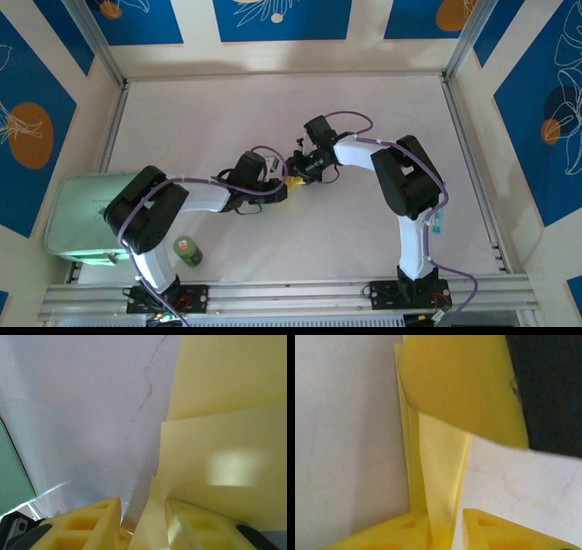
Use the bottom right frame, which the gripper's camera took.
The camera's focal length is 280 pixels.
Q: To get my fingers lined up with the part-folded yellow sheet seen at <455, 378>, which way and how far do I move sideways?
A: Right by 0.1 centimeters
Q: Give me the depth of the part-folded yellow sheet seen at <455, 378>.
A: 5.3 centimeters
